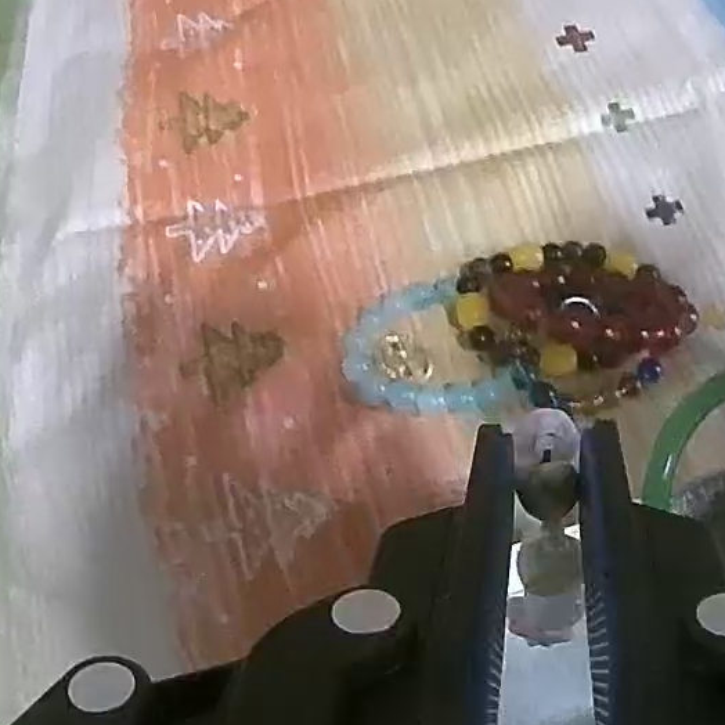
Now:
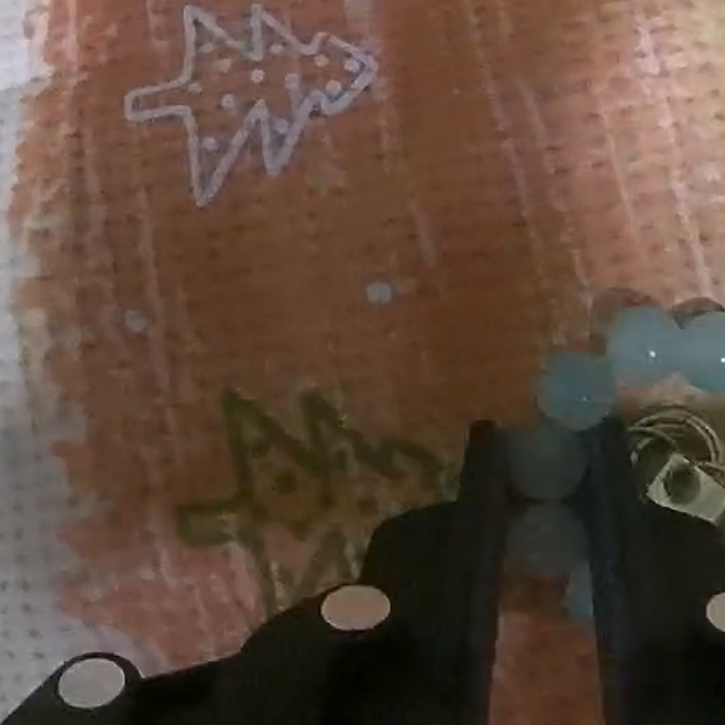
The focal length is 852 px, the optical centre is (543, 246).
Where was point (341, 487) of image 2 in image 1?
[248, 353]
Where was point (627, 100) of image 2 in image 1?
[358, 228]
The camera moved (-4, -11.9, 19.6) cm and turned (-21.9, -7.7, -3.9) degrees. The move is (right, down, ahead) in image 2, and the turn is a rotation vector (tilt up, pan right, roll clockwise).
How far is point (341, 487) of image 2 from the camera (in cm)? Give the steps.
Match in image 1: (248, 353)
Lens distortion: too large to triangulate
Depth ≈ 11.4 cm
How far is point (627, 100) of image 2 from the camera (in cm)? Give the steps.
Match in image 1: (358, 228)
Lens distortion: small
Without the rotation = (358, 228) rotated by (21.9, 7.7, 3.9) degrees = (479, -124)
Shift in y = -124 − 100 = -224 px
Pixels from centre = -124 − 246 = -370 px
Depth = (focal length × move down − pixels from centre × move ahead) ÷ shift = (852 × (-11.9) − (-370) × 19.6) ÷ (-224) = (-10138.8 − (-7252)) ÷ (-224) = -2886.8 ÷ (-224) = 12.9 cm
